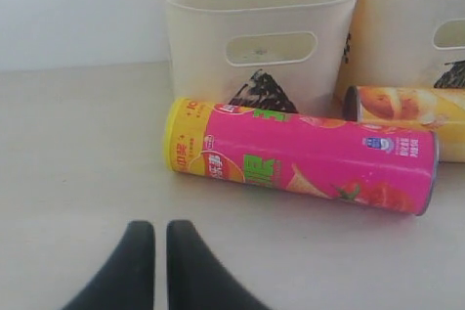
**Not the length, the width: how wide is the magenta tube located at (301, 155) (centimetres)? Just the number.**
6.2

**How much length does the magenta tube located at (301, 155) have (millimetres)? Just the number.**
208

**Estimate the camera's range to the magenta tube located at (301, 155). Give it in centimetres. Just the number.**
38.0

